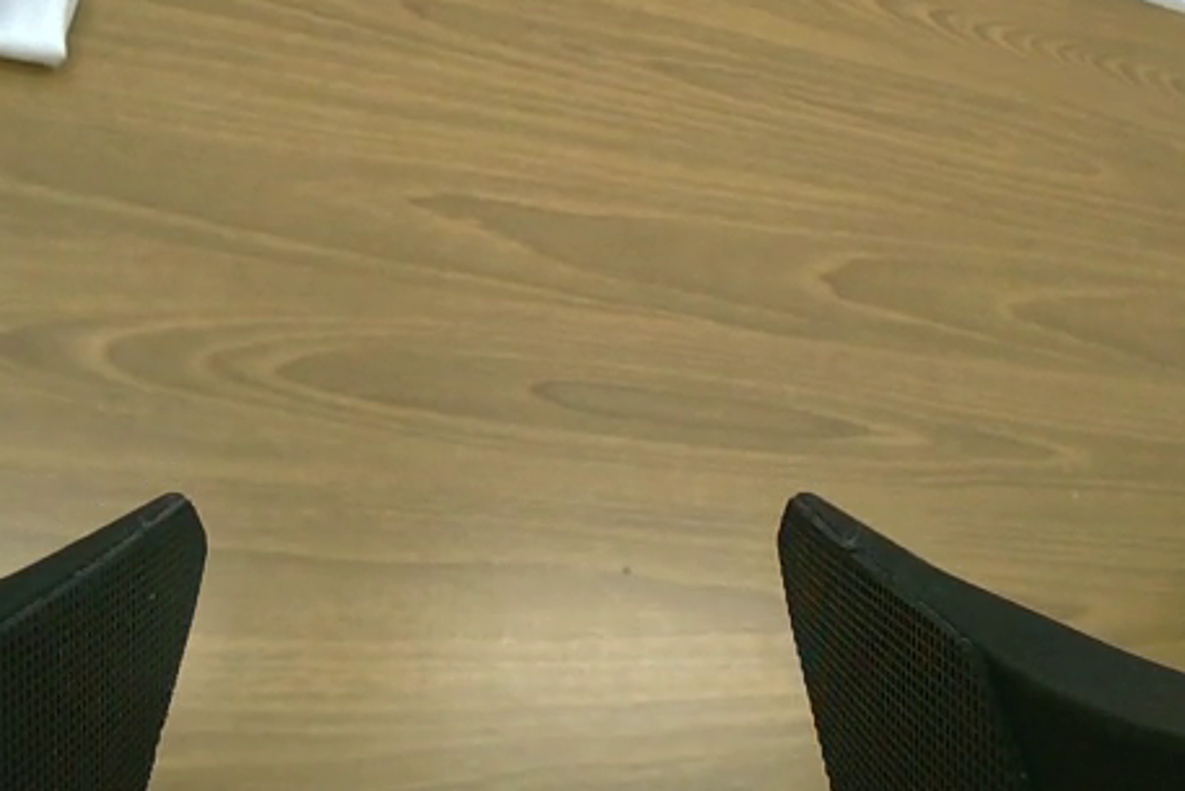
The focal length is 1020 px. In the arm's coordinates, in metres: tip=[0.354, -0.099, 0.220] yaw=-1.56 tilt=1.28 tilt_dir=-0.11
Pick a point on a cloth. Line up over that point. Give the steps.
Cloth: pixel (11, 6)
Spot straight below the gripper: (287, 673)
Offset right in the image: about -0.116 m
Offset up in the image: about 0.216 m
Image right, in the arm's axes = (cos(yaw), sin(yaw)) = (cos(-1.56), sin(-1.56)) = (0.011, -1.000)
Image up, in the arm's axes = (-sin(yaw), cos(yaw)) = (1.000, 0.011)
Move = offset right * image right + offset up * image up = -0.116 * (0.011, -1.000) + 0.216 * (1.000, 0.011) = (0.215, 0.118) m
Target = tip + move = (0.354, -0.099) + (0.215, 0.118) = (0.569, 0.019) m
Distance to move = sqrt(0.215^2 + 0.118^2) = 0.245 m
Already lined up (within 0.02 m)? 0.245 >= 0.02, so no
